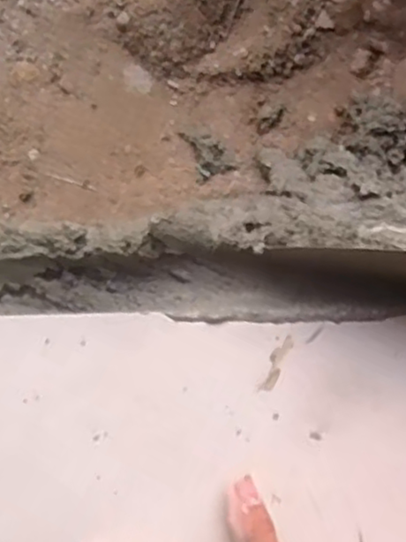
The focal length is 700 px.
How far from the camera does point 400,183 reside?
451 mm

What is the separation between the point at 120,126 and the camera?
0.484 meters

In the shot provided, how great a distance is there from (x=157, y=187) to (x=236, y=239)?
0.088 m

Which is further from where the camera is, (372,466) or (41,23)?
(41,23)

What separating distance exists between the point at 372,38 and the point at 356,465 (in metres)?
0.288

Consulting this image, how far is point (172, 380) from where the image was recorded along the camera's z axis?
0.420m

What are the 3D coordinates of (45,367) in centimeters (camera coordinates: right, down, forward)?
(-9.3, 5.7, 42.3)

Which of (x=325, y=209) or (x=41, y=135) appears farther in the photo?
(x=41, y=135)

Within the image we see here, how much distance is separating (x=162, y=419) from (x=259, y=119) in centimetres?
21.3

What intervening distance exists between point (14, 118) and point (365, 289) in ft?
0.866

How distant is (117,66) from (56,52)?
0.043 m

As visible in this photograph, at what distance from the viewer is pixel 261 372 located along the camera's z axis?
416 mm

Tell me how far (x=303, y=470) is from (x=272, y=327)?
84 mm

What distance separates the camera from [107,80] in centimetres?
48.4

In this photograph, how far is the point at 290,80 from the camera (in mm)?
486

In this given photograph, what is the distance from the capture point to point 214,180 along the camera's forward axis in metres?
0.474

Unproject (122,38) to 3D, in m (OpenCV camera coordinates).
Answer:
(-0.056, -0.163, 0.479)

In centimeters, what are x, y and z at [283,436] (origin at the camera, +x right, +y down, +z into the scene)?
(4.7, 9.5, 40.9)

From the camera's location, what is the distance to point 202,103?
485 mm

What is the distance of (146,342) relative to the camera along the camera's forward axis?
42.2 cm

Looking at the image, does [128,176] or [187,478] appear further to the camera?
[128,176]
